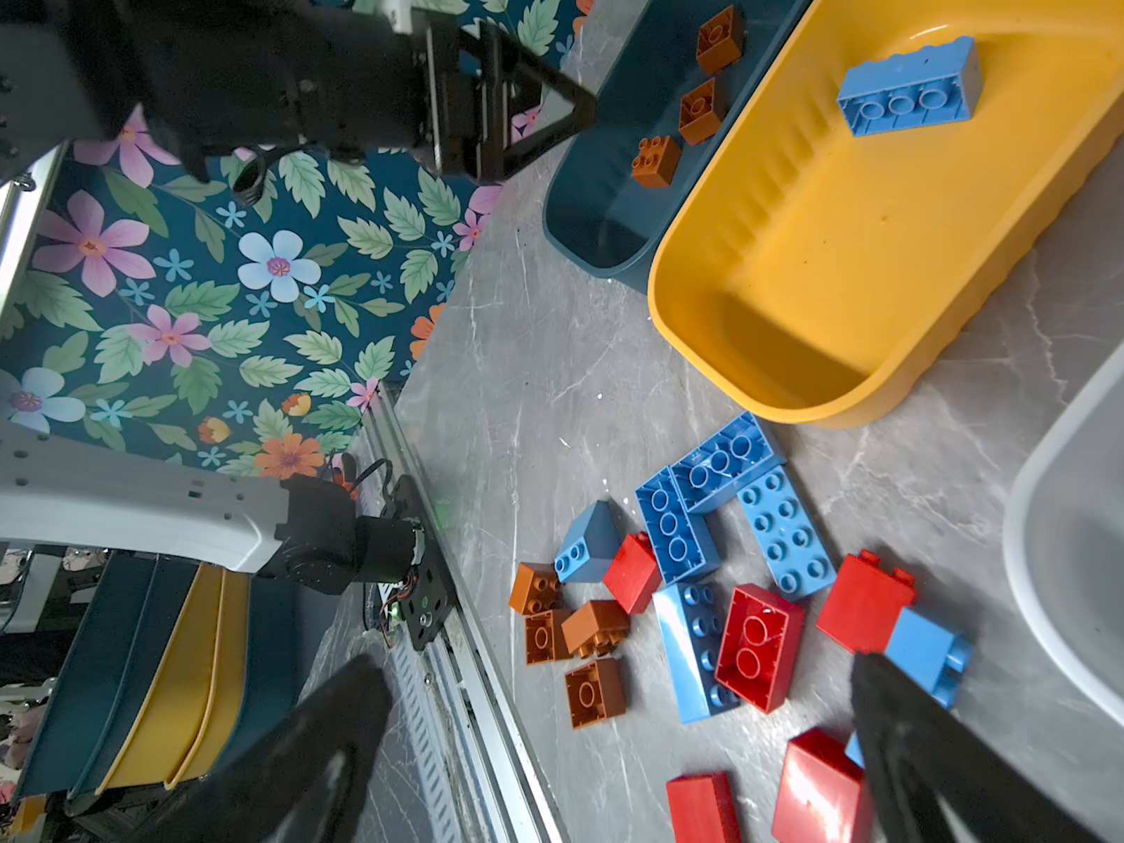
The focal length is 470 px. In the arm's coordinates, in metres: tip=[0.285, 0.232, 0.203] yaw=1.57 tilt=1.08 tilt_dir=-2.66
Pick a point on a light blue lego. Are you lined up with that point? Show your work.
Light blue lego: pixel (917, 89)
Where the gripper would land, going straight down: (867, 661)
Offset right in the image ~ 0.090 m
Offset up in the image ~ 0.258 m
Image right, in the arm's axes = (cos(yaw), sin(yaw)) = (cos(1.57), sin(1.57)) = (0.001, 1.000)
Image up, in the arm's axes = (-sin(yaw), cos(yaw)) = (-1.000, 0.001)
Move = offset right * image right + offset up * image up = 0.090 * (0.001, 1.000) + 0.258 * (-1.000, 0.001) = (-0.258, 0.090) m
Target = tip + move = (0.285, 0.232) + (-0.258, 0.090) = (0.027, 0.322) m
Length of the move = sqrt((-0.258)**2 + 0.090**2) = 0.273 m
Lined up (within 0.02 m)? 0.273 >= 0.02, so no
